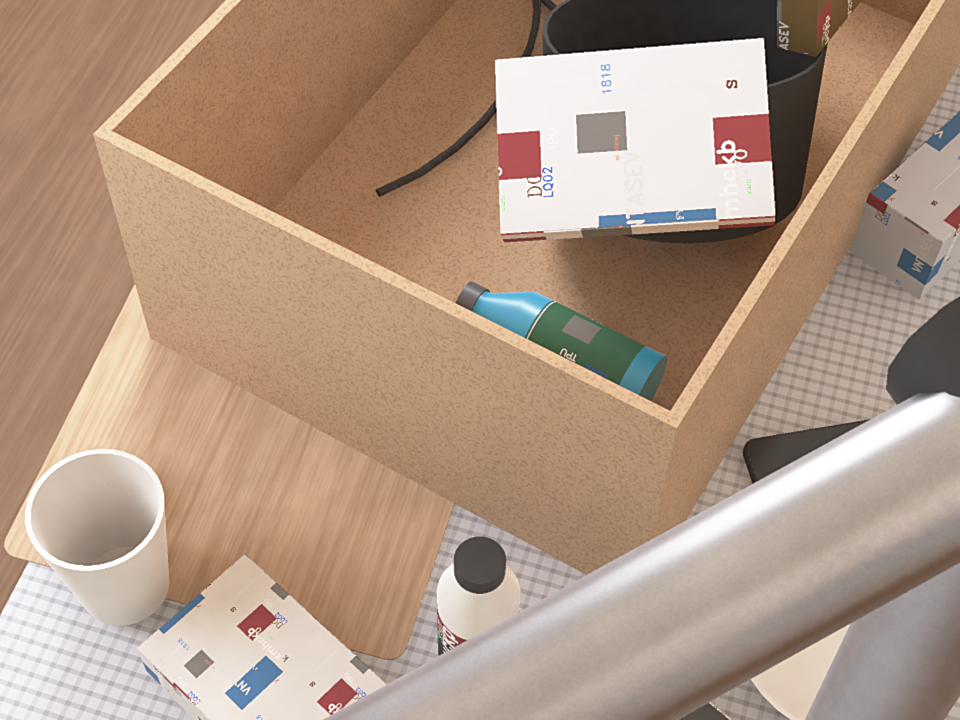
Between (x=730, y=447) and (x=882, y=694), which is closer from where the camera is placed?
(x=882, y=694)

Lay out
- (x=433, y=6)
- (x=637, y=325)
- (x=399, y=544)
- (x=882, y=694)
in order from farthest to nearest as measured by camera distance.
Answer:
1. (x=433, y=6)
2. (x=637, y=325)
3. (x=399, y=544)
4. (x=882, y=694)

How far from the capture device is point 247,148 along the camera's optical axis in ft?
3.708

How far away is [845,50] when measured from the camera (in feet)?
4.314

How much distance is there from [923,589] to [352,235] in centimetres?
79.6

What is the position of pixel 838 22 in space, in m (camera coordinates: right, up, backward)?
(0.251, 0.236, -1.105)

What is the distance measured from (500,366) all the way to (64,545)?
312mm

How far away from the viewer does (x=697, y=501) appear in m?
1.080

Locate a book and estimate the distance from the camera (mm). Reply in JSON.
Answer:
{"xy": [634, 141], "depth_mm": 1012}

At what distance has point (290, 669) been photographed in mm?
965

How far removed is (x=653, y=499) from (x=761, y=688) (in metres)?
0.148

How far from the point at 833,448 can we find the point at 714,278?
0.798m

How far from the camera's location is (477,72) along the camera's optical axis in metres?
1.294

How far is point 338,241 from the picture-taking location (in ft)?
3.921

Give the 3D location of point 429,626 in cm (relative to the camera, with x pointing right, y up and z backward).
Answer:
(-3.3, -17.3, -102.6)

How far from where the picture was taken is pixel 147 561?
0.957 m

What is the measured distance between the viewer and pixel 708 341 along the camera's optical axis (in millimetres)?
1149

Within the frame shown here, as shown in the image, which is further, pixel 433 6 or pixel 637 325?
pixel 433 6
